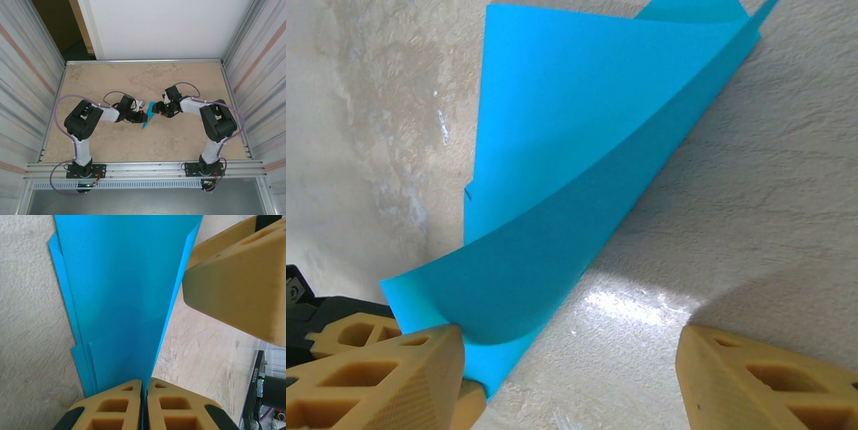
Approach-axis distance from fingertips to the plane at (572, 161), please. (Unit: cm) 2.4
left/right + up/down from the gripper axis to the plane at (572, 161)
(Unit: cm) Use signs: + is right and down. (0.0, -4.1)
